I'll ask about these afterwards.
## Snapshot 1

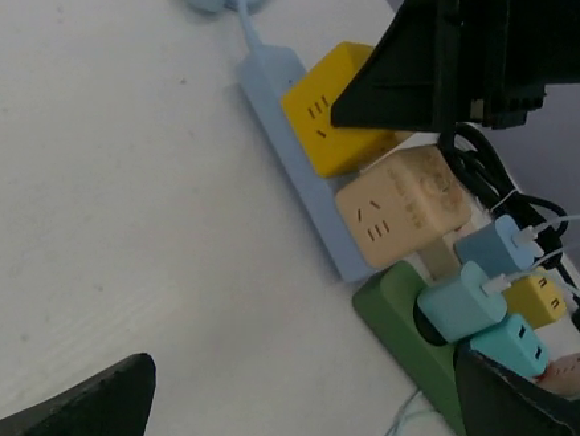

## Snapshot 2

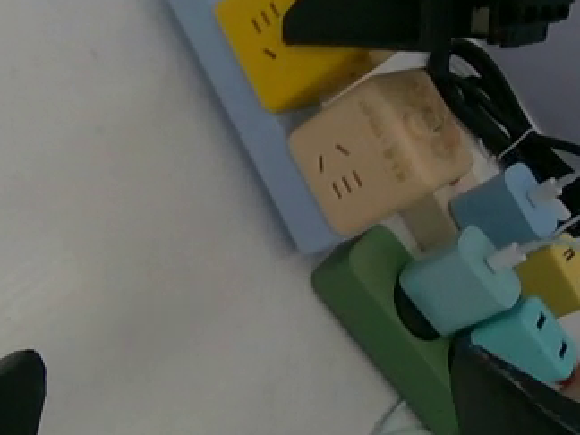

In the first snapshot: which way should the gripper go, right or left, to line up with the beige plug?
Right
